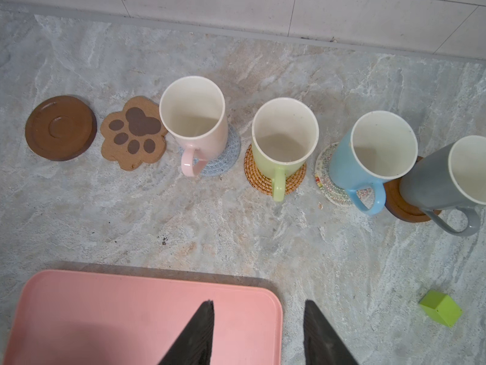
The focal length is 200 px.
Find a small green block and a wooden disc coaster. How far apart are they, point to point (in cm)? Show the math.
Small green block: at (439, 308), depth ~ 29.4 cm
Wooden disc coaster: at (61, 128), depth ~ 36.2 cm
Gap in the image plane ~ 66.3 cm
Depth gap = 36.2 - 29.4 = 6.8 cm
Distance = sqrt(gap in the image plane**2 + depth gap**2) = sqrt(66.3**2 + 6.8**2) = 66.6 cm
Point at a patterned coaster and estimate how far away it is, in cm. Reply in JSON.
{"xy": [326, 180], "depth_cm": 34.9}
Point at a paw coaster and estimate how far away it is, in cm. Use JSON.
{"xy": [134, 132], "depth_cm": 36.7}
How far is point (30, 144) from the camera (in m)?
0.353
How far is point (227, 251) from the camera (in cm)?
33.1
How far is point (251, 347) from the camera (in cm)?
30.4
